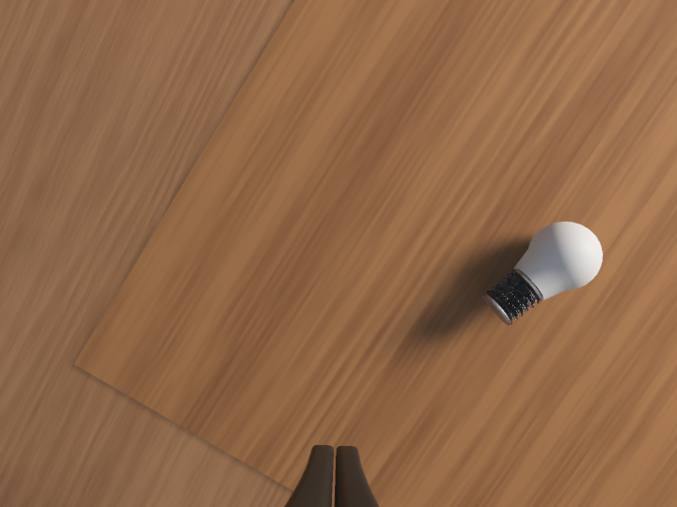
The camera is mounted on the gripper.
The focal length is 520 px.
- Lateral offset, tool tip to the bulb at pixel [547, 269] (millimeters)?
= 80 right
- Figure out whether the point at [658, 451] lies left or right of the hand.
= right
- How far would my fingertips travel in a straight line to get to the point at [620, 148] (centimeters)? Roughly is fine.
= 17
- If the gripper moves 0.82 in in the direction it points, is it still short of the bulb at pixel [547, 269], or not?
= yes
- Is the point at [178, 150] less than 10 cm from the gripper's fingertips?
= no
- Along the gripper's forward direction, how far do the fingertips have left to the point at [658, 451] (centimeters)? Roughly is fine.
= 7
